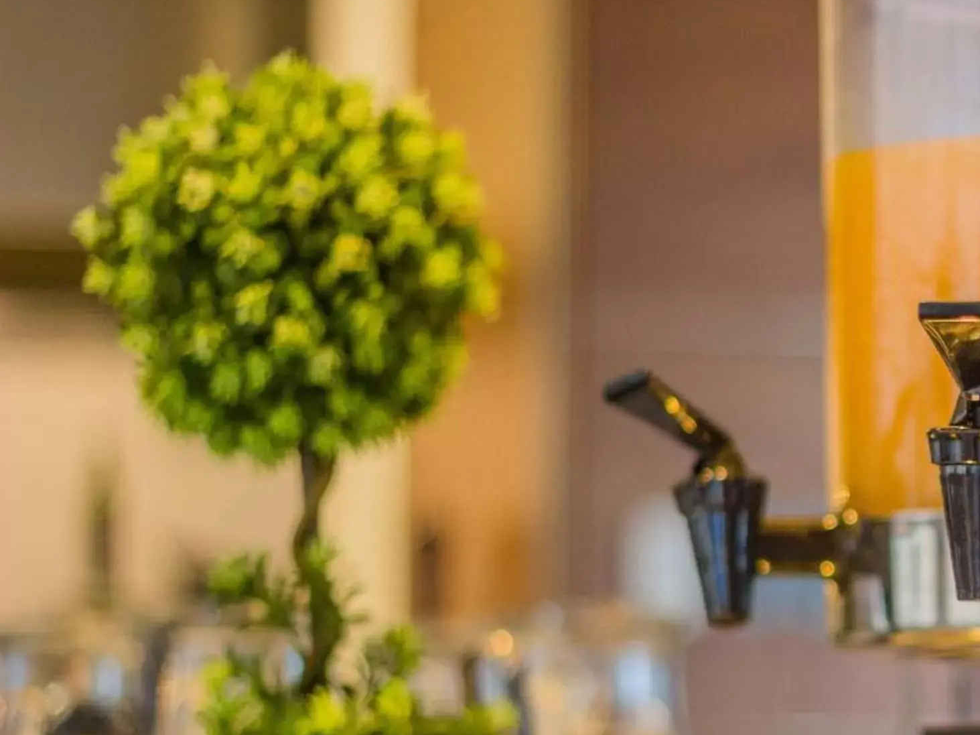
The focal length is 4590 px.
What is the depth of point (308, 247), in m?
2.156
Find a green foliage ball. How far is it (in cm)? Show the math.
Location: (292, 262)
Edges: (115, 150), (457, 371)
Size in the image = sqrt((457 - 115)^2 + (371 - 150)^2) = 407 px
Physical size: about 19.2 cm
Depth = focal length * physical size / size in the image = 4590 * 19.2 / 407 = 216.5 cm
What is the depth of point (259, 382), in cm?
213.1
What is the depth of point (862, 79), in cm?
199.5
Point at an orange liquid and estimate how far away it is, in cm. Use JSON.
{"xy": [965, 258], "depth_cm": 190.4}
